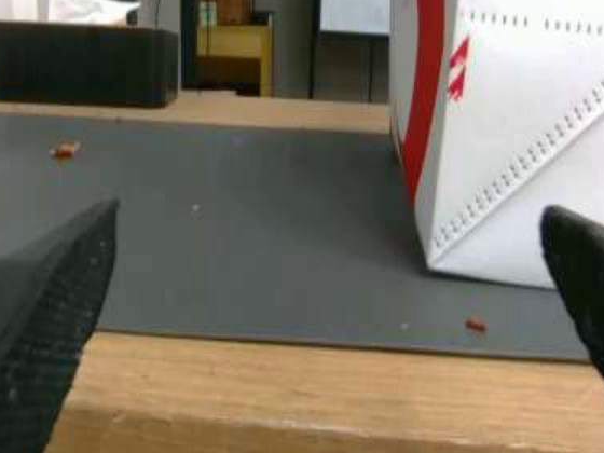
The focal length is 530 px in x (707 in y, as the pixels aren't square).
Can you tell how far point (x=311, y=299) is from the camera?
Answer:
About 25.8 cm
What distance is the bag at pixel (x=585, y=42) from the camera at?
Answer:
About 26.7 cm
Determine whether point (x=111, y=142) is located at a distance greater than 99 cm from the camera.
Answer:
No
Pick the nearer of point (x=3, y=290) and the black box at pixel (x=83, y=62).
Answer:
Point (x=3, y=290)
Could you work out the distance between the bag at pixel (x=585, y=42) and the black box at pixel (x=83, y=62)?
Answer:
About 61.4 cm
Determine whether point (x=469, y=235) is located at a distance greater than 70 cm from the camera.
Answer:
No
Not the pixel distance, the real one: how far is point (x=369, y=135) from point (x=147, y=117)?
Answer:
About 27.5 cm
